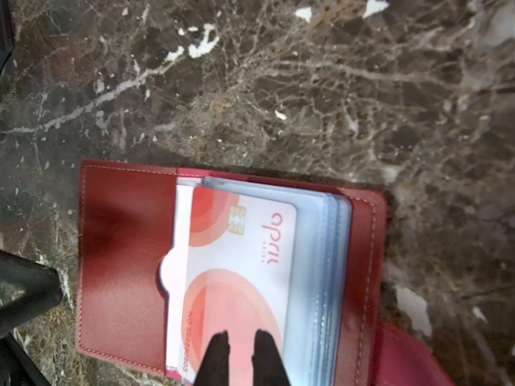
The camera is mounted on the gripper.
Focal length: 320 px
After a horizontal flip of the picture, would the snap-tab sit further to the left or right than the red-orange circle?
left

To touch the snap-tab and then the red-orange circle, should the gripper travel to the right or left?
left

